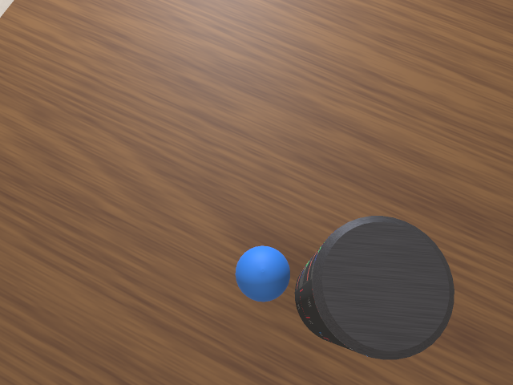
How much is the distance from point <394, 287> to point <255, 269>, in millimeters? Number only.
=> 108
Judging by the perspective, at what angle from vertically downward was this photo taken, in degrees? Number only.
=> 17
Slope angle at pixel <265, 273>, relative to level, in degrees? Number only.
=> 8
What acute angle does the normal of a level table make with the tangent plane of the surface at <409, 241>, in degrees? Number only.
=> 90
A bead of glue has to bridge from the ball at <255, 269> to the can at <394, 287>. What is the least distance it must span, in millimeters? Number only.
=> 6
